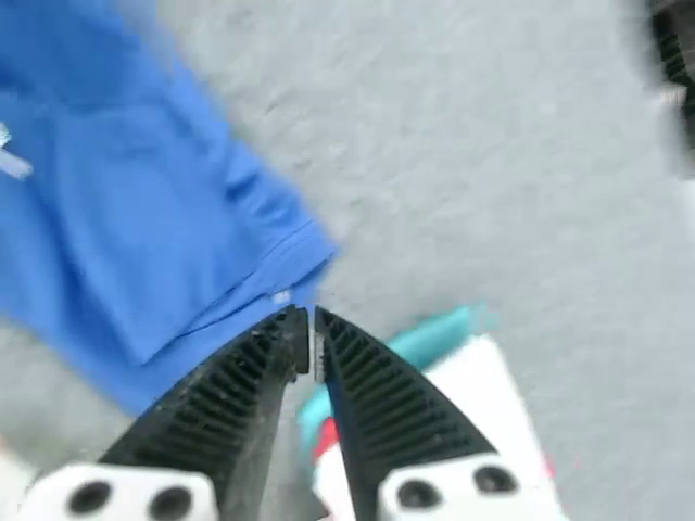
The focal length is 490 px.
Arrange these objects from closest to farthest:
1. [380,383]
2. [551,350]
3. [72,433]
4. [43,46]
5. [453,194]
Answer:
[380,383], [43,46], [72,433], [453,194], [551,350]

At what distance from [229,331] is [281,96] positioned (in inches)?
5.51

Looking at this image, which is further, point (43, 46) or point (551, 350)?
point (551, 350)

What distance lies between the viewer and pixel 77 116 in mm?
247

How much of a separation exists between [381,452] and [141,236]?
21.7 centimetres

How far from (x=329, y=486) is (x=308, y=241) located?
0.14 meters

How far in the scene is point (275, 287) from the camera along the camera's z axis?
29.6cm

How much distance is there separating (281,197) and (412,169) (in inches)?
3.42

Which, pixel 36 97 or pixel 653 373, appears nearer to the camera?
pixel 36 97

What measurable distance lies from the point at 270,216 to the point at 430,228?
10.8 centimetres

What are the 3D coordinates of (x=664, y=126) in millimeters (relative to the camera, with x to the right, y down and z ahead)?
(250, -99, 383)

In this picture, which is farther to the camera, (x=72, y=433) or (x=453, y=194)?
(x=453, y=194)

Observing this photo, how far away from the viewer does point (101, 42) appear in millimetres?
246

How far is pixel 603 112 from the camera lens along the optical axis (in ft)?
1.18

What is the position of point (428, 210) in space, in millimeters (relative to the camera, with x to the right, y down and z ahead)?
(57, -29, 324)

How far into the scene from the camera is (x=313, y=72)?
0.933ft

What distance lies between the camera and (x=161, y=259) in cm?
27.2

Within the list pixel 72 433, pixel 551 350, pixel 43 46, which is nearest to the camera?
pixel 43 46

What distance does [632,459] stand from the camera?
0.44 m

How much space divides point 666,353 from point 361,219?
31.4cm

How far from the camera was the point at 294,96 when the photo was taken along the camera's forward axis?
283mm

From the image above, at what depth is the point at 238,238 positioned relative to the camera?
0.28m

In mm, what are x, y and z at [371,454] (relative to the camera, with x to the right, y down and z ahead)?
(5, 35, 87)
